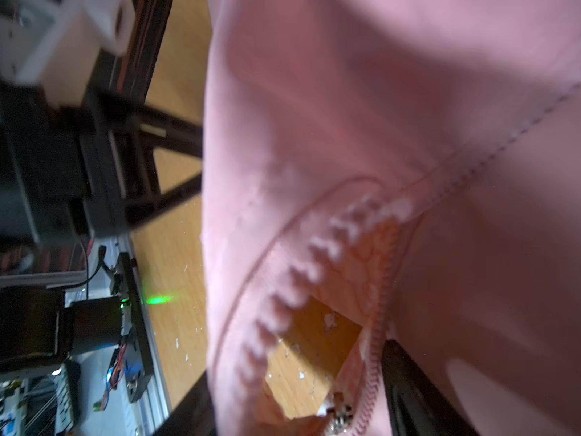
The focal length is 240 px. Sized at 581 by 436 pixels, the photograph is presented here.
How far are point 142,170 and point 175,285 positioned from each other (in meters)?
0.205

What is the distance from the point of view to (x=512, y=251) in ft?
0.235

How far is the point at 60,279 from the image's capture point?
0.625 m

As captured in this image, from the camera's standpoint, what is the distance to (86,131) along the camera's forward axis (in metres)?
0.108

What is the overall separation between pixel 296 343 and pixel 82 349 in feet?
1.049

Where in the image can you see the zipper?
(309, 260)

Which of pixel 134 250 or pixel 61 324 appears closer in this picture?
pixel 61 324

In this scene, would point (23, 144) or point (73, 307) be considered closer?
point (23, 144)

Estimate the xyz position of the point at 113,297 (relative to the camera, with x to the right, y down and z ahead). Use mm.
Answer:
(-249, 105, 364)

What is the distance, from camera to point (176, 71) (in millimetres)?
340

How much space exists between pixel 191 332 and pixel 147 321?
129 millimetres

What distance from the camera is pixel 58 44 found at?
4.94 inches

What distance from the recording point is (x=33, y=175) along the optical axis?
0.103 meters

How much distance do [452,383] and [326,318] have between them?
2.57 inches

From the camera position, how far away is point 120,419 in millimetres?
371

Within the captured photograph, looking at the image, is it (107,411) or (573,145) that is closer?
(573,145)

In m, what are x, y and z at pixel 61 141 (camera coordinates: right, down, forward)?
(-0.092, -0.029, 0.105)

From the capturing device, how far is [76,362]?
1.917 ft
